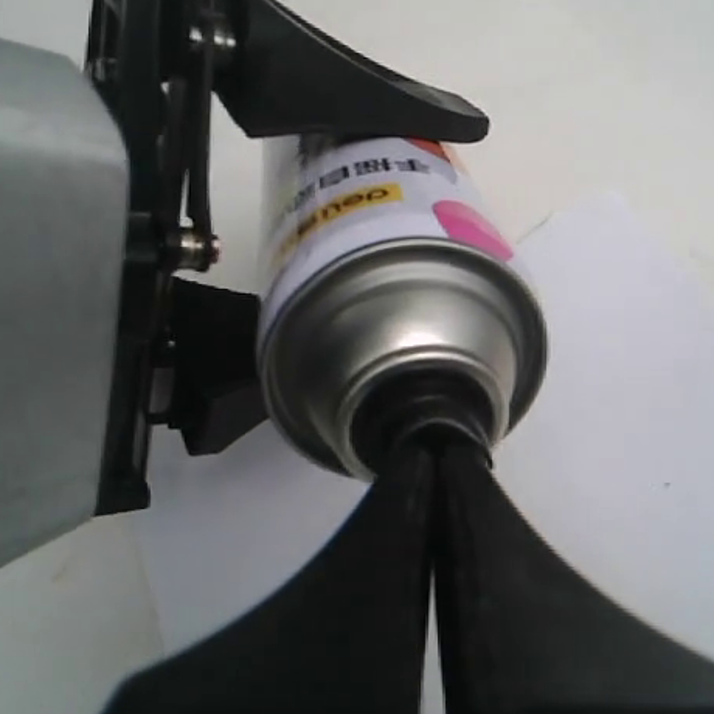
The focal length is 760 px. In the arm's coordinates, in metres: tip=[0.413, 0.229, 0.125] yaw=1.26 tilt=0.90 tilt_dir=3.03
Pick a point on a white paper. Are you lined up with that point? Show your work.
White paper: at (672, 450)
Where the gripper would land, going straight down: (520, 650)
Offset right in the picture ≈ 0.053 m
Offset up in the picture ≈ 0.060 m
Picture right, in the arm's axes = (cos(yaw), sin(yaw)) = (cos(1.26), sin(1.26)) = (0.306, 0.952)
Picture up, in the arm's axes = (-sin(yaw), cos(yaw)) = (-0.952, 0.306)
Move = offset right × picture right + offset up × picture up = 0.053 × (0.306, 0.952) + 0.060 × (-0.952, 0.306) = (-0.041, 0.069) m
New position = tip + move = (0.413, 0.229) + (-0.041, 0.069) = (0.372, 0.298) m
Length of the move = √((-0.041)² + 0.069²) = 0.080 m
Lined up (within 0.02 m)? 0.080 ≥ 0.02, so no
